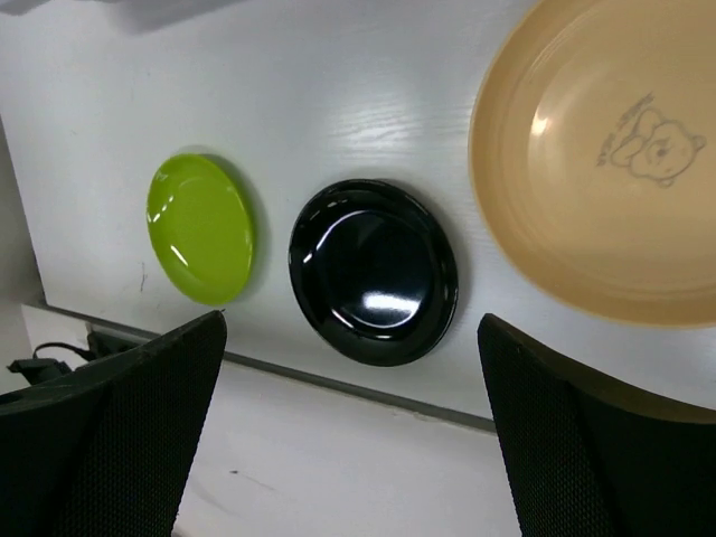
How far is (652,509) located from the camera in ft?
0.199

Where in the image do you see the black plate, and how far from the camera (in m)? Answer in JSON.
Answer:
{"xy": [376, 272], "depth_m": 0.348}

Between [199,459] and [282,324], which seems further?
[199,459]

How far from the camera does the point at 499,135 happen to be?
27.3 cm

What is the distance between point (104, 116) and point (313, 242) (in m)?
0.316

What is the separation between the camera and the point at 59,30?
490 mm

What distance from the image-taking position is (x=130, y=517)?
90 millimetres

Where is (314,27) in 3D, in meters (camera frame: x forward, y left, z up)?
(0.331, 0.040, 0.181)

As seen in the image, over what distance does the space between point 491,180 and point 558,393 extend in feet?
0.699

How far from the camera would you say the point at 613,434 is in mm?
66

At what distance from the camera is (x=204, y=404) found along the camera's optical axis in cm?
12.9

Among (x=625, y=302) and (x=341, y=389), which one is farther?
(x=341, y=389)

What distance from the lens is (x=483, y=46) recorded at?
0.275m

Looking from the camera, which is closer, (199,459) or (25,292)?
(199,459)

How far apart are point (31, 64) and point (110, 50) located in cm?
16.4

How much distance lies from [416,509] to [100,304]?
48.6cm

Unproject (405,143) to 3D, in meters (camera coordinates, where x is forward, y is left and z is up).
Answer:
(0.316, -0.027, 0.088)

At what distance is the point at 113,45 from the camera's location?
0.451m
